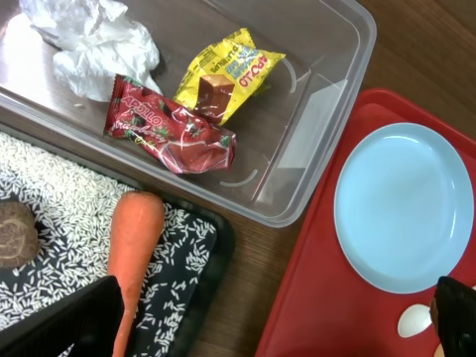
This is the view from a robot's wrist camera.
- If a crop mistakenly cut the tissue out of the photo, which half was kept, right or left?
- Right.
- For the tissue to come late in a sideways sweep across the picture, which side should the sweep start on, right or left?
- Right.
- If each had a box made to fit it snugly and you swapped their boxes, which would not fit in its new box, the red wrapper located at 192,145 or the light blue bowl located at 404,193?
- The light blue bowl.
